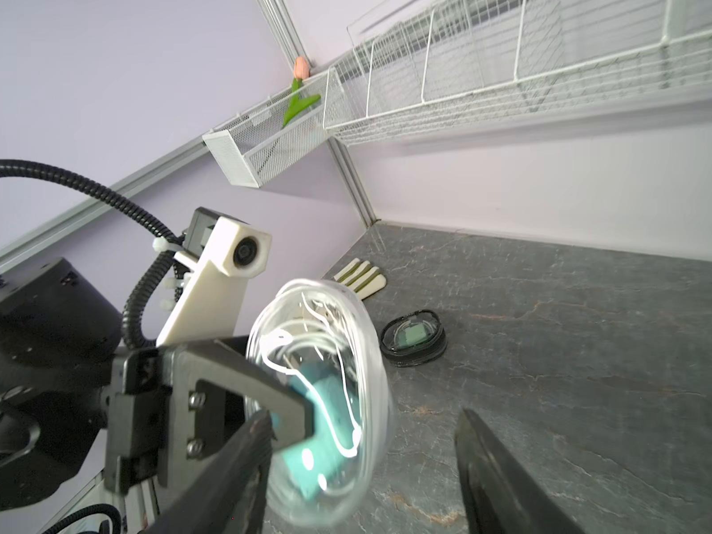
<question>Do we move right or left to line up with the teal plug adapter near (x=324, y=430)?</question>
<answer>Easy: left.</answer>
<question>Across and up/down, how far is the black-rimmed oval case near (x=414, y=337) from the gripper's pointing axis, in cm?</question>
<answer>Aligning the claw with the black-rimmed oval case near (x=414, y=337) in the gripper's frame takes 8.2 cm right and 22.2 cm down.</answer>
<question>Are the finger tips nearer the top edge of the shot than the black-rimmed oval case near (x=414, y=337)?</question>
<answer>No.</answer>
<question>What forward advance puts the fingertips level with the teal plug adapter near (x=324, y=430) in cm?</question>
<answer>2.5 cm from the fingertips.</answer>
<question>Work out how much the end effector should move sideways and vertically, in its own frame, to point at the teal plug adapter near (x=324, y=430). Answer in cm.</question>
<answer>In the end effector's frame, pointing the fingers straight at the teal plug adapter near (x=324, y=430) calls for a shift of 1.7 cm left and 3.5 cm down.</answer>
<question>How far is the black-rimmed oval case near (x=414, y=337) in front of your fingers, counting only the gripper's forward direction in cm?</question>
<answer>30.6 cm along the approach axis.</answer>
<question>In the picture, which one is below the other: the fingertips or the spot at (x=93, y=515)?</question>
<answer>The spot at (x=93, y=515) appears below the fingertips in the picture.</answer>
